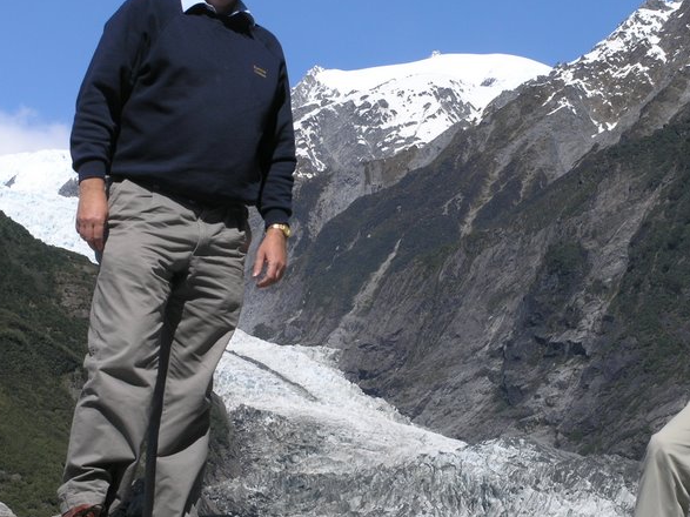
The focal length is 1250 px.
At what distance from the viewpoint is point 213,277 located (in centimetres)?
604

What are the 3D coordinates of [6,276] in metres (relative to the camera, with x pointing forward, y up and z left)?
(76.63, -1.13, 20.34)

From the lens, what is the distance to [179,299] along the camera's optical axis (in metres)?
6.06

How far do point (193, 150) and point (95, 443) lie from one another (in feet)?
4.65

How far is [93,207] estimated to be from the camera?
5687 mm

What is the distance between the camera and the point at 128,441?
5.64 meters

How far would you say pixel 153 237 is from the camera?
19.0 feet

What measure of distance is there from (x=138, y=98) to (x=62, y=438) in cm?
5214

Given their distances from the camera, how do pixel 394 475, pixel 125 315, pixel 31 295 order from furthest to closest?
1. pixel 31 295
2. pixel 394 475
3. pixel 125 315

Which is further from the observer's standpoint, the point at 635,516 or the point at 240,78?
the point at 240,78

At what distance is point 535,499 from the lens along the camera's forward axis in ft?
202

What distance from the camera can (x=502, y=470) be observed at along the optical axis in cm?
6603

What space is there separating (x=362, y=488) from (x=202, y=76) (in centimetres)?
5984

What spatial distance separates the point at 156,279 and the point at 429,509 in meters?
56.6

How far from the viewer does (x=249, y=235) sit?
620 centimetres

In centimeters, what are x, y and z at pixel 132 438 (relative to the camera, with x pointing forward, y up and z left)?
(564, -81, 95)

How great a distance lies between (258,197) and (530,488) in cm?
5843

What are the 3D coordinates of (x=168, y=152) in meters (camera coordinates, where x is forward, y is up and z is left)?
(5.90, 0.49, 0.82)

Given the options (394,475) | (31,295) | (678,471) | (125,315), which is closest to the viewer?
(678,471)

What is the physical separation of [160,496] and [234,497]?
197 ft

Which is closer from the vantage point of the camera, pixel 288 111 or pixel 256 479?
pixel 288 111

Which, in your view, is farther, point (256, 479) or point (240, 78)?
point (256, 479)

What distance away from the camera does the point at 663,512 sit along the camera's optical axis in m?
4.75
